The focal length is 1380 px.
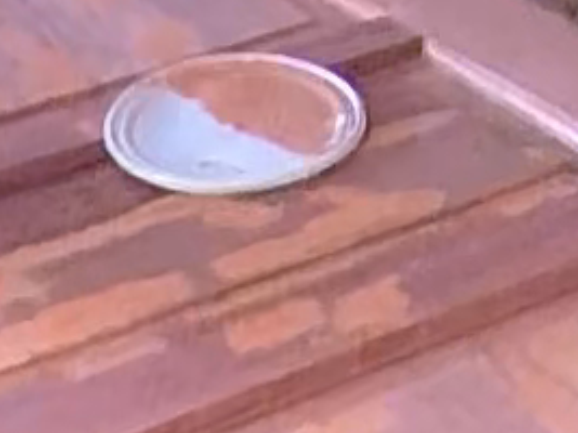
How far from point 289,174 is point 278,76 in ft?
0.393

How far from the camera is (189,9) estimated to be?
4.428 ft

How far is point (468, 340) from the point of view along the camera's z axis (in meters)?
0.772

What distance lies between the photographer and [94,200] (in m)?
0.922

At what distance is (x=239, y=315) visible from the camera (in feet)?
2.647

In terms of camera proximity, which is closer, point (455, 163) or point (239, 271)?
point (239, 271)

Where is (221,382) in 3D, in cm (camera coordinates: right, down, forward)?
(-3.7, 9.0, 75.4)

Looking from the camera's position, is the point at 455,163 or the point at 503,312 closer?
the point at 503,312

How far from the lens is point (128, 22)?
1340 millimetres

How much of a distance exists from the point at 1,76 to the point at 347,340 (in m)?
0.492

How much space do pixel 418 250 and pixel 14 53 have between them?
46.8 cm

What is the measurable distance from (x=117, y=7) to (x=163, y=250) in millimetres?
535

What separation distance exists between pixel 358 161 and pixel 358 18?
234 millimetres

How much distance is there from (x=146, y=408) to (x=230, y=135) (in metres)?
0.294

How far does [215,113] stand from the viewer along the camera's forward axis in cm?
100.1

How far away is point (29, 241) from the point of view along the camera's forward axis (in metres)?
0.914

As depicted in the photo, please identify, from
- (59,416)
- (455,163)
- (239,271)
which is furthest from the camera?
(455,163)

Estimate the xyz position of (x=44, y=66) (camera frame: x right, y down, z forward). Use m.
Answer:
(-0.205, -0.126, 1.140)

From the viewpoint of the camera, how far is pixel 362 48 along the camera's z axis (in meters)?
1.103

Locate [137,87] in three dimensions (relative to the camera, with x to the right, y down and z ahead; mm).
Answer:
(-115, -98, 1044)

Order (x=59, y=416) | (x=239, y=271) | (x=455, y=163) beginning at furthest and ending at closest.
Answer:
(x=455, y=163)
(x=239, y=271)
(x=59, y=416)

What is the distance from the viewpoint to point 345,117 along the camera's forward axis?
3.228 feet

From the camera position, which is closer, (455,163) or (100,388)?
(100,388)
